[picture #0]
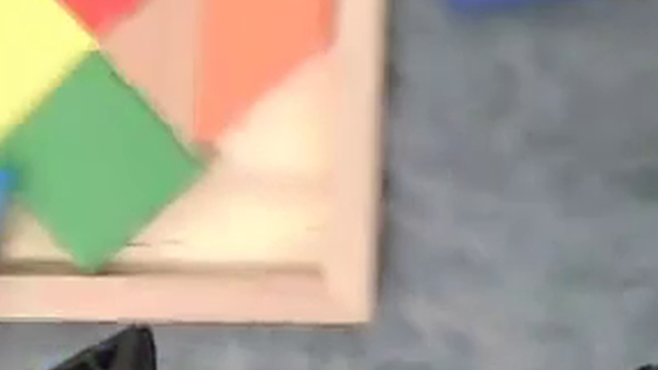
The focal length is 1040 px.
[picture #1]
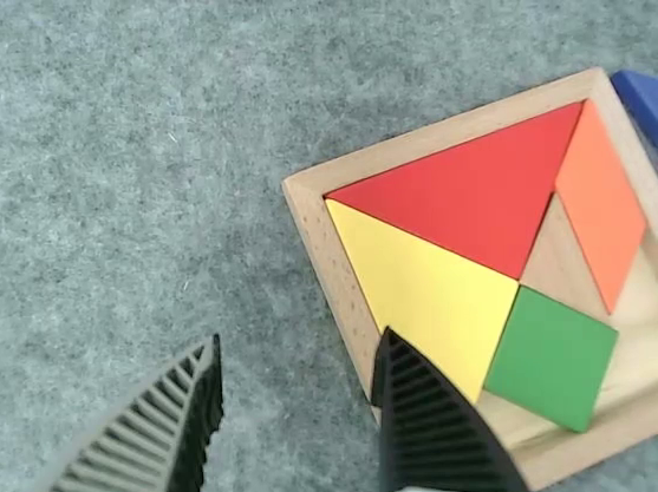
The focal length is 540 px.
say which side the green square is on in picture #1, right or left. right
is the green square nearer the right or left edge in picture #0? left
